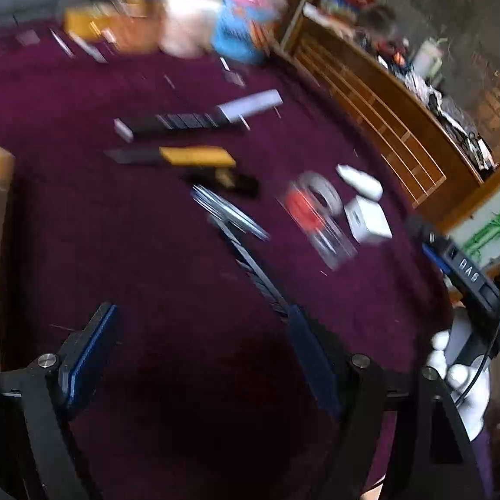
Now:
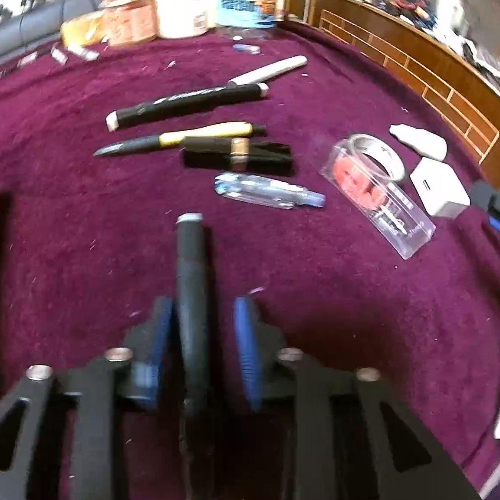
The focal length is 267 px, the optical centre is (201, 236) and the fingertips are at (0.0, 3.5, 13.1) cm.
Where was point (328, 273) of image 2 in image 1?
[271, 277]
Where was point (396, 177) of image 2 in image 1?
[333, 211]
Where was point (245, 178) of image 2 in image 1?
[221, 198]
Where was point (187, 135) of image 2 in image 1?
[180, 153]
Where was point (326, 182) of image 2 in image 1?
[280, 207]
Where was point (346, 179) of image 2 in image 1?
[295, 208]
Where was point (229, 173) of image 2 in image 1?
[210, 191]
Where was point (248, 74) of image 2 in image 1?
[232, 103]
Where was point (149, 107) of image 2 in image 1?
[153, 123]
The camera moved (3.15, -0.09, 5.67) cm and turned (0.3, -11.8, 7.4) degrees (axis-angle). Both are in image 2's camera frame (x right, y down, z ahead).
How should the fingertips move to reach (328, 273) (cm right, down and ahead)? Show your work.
Same point in image 1: (271, 277)
Lens distortion: too large to triangulate
Depth by eye ≈ 13.6 cm
Right of the camera ≈ 7.1 cm
Down from the camera ≈ 2.0 cm
From the fingertips = (right, down, depth) - fingertips = (7.1, 2.0, 13.6) - (0.0, 3.5, 13.1) = (7.1, -1.5, 0.5) cm
Between the fingers? no
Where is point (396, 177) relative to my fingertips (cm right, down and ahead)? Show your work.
Same point in image 1: (333, 211)
Lens distortion: too large to triangulate
Depth by eye ≈ 15.6 cm
Right of the camera ≈ 14.5 cm
Down from the camera ≈ -4.4 cm
From the fingertips = (right, down, depth) - fingertips = (14.5, -4.4, 15.6) - (0.0, 3.5, 13.1) = (14.5, -7.9, 2.5) cm
Between the fingers? no
